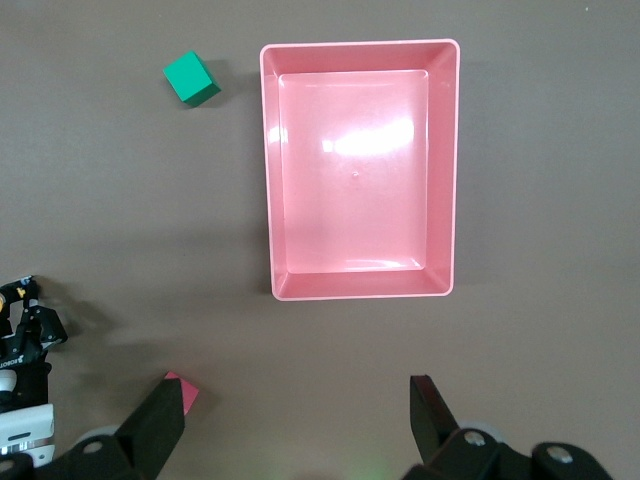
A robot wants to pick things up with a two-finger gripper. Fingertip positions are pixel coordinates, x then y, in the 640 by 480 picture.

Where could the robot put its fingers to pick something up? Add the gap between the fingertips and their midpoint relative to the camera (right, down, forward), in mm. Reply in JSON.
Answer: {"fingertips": [[174, 95], [216, 67]], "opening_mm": 72, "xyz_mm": [-178, -225, 540]}

